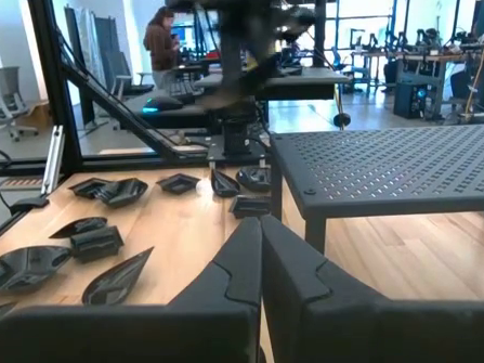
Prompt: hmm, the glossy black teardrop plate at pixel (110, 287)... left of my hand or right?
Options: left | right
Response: left

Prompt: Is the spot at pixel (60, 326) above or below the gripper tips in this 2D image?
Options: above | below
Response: below

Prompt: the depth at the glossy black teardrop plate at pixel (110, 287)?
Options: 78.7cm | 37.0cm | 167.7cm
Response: 37.0cm

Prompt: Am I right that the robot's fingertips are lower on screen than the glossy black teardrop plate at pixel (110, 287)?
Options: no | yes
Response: no

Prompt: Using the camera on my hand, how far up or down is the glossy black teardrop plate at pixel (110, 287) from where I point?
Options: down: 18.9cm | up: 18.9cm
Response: down: 18.9cm

